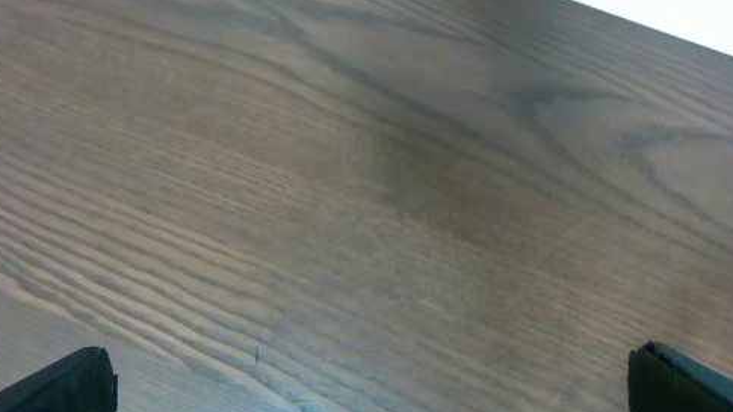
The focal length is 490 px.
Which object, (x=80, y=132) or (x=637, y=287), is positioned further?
(x=80, y=132)

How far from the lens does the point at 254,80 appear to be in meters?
0.367

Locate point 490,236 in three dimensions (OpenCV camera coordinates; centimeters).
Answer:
(8.5, 2.1, 33.4)

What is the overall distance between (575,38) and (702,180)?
141 mm

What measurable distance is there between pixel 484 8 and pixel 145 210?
0.961 ft

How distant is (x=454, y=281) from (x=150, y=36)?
0.955 ft

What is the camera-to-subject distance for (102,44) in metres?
0.378

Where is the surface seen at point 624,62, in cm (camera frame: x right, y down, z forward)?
(19.8, -11.0, 36.3)

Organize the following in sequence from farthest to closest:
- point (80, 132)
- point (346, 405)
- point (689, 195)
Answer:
point (80, 132)
point (689, 195)
point (346, 405)

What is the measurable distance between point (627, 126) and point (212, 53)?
315mm

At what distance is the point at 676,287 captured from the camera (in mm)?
322

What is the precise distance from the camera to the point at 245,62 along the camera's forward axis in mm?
371

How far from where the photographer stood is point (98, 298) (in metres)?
0.332

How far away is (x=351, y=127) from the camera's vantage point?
35.6 centimetres

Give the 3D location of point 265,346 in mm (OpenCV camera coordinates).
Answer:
(-65, 90, 322)

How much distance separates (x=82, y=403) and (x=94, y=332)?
285mm

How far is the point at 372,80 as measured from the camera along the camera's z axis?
1.196 ft

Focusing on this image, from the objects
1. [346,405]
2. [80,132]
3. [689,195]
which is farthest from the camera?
[80,132]

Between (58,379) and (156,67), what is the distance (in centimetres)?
34.1

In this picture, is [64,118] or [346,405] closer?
[346,405]

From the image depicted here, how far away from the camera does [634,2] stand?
37.2cm

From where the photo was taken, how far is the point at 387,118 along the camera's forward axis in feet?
1.172

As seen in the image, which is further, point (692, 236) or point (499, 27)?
point (499, 27)
